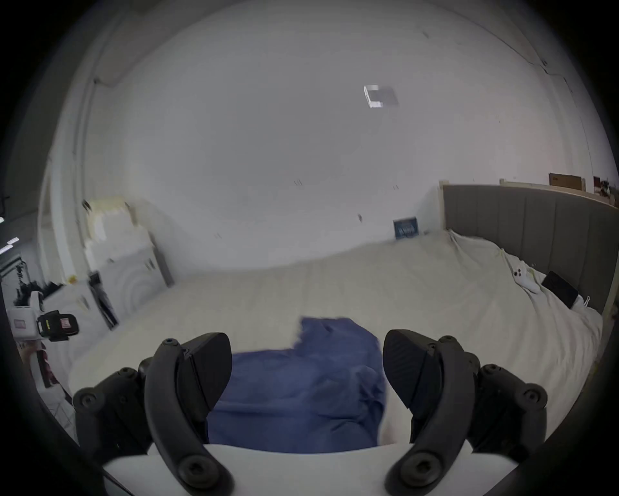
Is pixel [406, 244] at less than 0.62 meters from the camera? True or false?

false

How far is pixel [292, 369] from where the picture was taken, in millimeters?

369 millimeters

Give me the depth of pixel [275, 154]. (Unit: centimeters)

105 centimeters

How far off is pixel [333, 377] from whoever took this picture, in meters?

0.33 meters

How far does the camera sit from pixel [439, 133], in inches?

37 inches

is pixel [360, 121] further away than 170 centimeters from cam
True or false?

false

